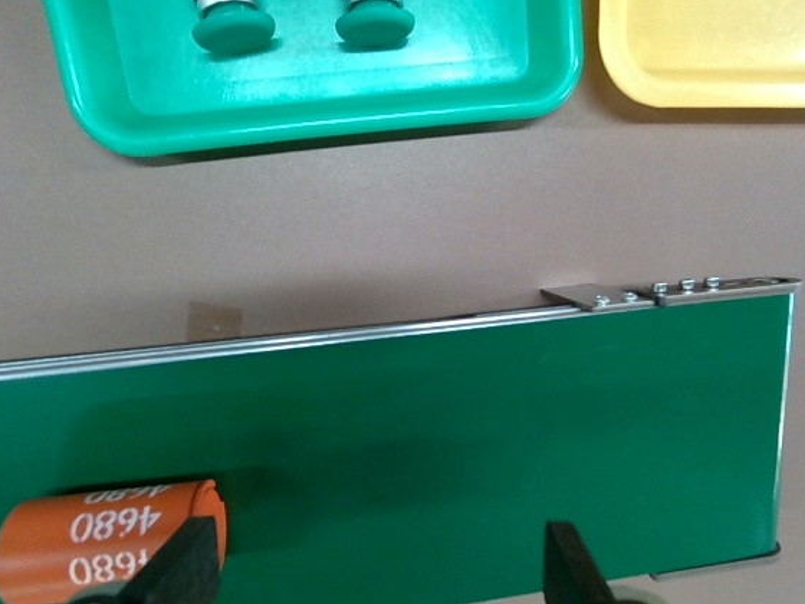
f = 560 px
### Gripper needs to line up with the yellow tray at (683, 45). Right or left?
right

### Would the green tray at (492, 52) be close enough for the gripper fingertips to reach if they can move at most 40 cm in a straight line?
yep

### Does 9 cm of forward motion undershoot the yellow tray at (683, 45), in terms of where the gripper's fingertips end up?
yep

